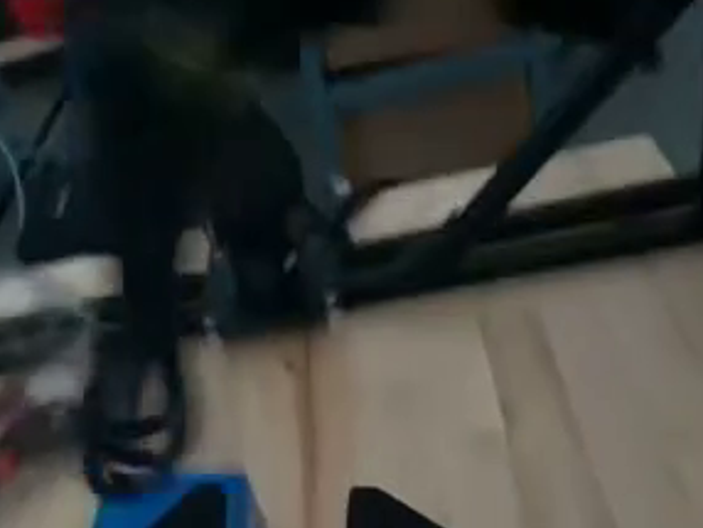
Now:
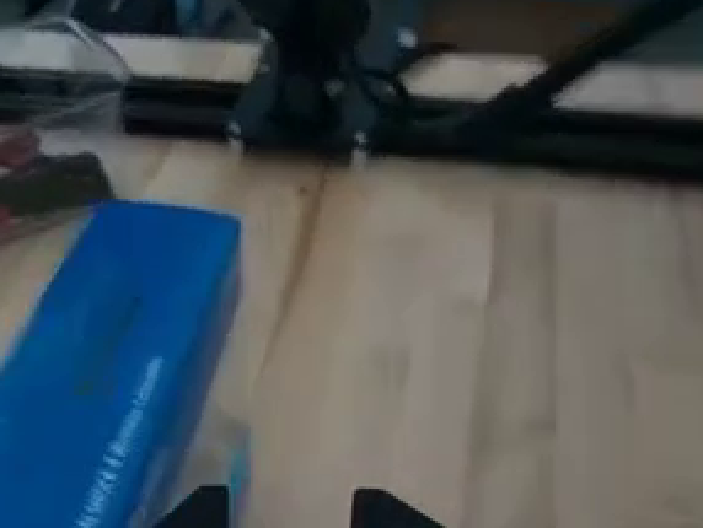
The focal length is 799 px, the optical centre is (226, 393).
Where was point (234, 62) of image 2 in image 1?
[187, 257]
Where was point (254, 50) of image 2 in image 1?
[202, 240]
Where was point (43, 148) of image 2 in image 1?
[31, 391]
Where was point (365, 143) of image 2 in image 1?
[335, 300]
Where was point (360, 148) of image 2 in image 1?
[332, 307]
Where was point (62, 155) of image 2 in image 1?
[51, 393]
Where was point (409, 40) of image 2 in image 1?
[343, 188]
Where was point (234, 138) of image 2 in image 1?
[211, 331]
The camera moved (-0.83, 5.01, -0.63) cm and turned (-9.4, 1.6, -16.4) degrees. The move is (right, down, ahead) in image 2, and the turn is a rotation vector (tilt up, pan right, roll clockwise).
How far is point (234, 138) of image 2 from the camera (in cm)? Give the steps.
Same point in image 1: (211, 331)
Lens distortion: small
Without the rotation = (211, 331) rotated by (9.4, -1.6, 16.4) degrees = (226, 193)
Disparity in y = 193 - 138 = 55 px
Pixels from centre = 193 - 393 = -200 px
Depth = (focal length · move down - pixels from centre · move ahead) / disparity = (799 · 5.01 - (-200) · (-0.63)) / 55 = (4002.99 - 126) / 55 = 3876.99 / 55 = 70.5 cm
